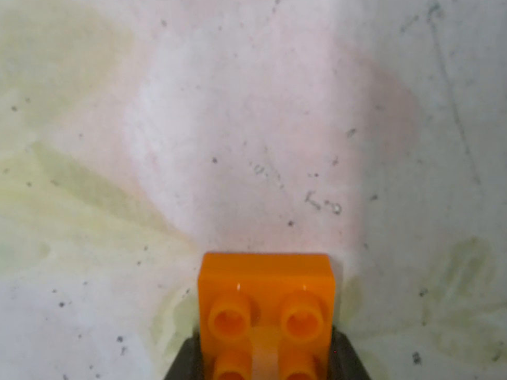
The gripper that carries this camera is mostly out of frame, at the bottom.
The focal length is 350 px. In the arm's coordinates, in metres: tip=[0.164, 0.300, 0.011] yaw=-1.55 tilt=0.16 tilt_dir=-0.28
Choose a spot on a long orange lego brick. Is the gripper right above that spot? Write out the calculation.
Long orange lego brick: pixel (267, 278)
Spot straight below the gripper: (261, 356)
Offset right in the picture ≈ 0.001 m
Offset up in the picture ≈ 0.027 m
Picture right, in the arm's axes = (cos(yaw), sin(yaw)) = (cos(-1.55), sin(-1.55)) = (0.021, -1.000)
Picture up, in the arm's axes = (-sin(yaw), cos(yaw)) = (1.000, 0.021)
Move = offset right × picture right + offset up × picture up = 0.001 × (0.021, -1.000) + 0.027 × (1.000, 0.021) = (0.027, 0.000) m
Target = tip + move = (0.164, 0.300) + (0.027, 0.000) = (0.191, 0.300) m
Length of the move = √(0.027² + 0.000²) = 0.027 m
Lined up (within 0.02 m)? 0.027 ≥ 0.02, so no
